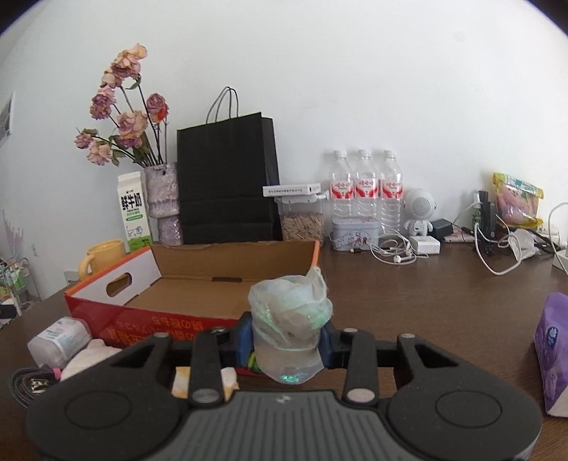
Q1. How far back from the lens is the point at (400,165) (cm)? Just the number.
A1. 61

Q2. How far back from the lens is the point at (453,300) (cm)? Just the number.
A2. 33

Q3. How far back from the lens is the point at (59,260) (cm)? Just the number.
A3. 104

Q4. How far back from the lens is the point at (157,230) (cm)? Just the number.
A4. 73

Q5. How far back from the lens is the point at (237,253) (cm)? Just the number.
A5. 44

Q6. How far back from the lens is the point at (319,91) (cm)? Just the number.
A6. 59

